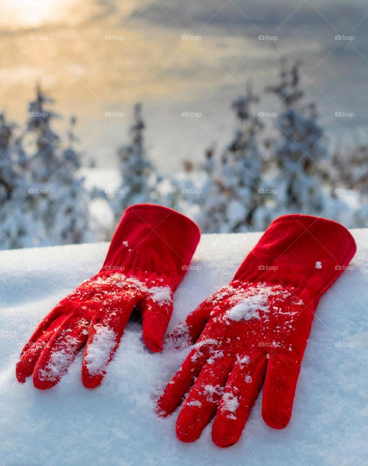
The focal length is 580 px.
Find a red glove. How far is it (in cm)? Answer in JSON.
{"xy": [255, 331], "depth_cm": 46.6}
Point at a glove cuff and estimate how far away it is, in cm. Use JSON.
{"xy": [300, 254], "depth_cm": 54.4}
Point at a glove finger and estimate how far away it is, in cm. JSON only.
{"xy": [239, 399], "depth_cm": 42.5}
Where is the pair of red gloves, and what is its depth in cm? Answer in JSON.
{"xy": [214, 330], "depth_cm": 47.3}
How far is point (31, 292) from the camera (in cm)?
58.9
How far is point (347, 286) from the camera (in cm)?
52.8
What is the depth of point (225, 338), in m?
0.465
